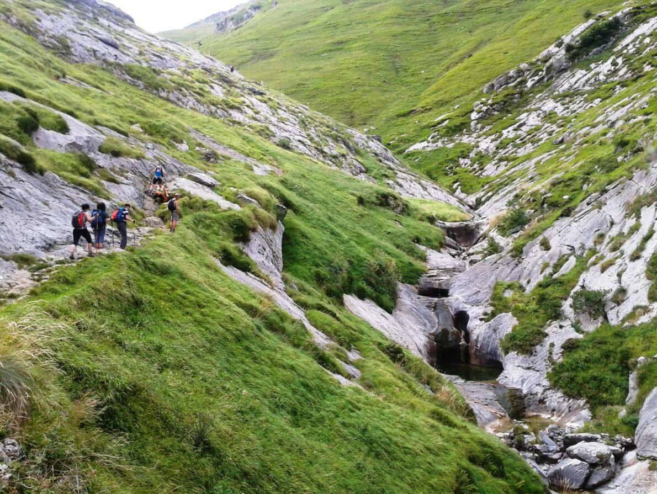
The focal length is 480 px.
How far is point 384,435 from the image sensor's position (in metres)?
17.7

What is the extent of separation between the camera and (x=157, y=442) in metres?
11.2

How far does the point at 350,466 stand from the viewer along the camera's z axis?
15.0 meters

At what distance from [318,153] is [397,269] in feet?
115

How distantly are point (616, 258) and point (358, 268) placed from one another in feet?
64.0

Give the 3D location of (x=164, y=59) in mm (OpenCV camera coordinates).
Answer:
(-26481, -30366, 77500)

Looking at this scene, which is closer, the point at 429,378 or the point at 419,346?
the point at 429,378

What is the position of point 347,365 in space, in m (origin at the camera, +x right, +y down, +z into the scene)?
(0.94, 5.82, 23.59)

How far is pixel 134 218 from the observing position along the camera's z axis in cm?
2511

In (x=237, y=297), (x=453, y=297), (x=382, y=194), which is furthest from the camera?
(x=382, y=194)

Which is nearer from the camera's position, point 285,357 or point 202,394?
point 202,394

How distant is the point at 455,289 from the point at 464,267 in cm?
617

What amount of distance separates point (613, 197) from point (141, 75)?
5511cm

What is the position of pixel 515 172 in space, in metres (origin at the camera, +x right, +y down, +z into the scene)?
(31.09, -12.40, 79.69)

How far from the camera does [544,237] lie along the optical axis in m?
45.5

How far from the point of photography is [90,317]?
44.8 ft

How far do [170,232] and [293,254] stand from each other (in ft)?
42.8

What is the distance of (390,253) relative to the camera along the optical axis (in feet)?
159

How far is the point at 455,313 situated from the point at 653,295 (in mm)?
17563

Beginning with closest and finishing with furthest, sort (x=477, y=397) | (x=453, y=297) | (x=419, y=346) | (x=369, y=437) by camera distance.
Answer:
1. (x=369, y=437)
2. (x=477, y=397)
3. (x=419, y=346)
4. (x=453, y=297)

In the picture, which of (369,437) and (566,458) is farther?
(566,458)

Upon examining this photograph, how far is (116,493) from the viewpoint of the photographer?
30.2 ft

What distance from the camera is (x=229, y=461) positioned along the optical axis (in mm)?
11914
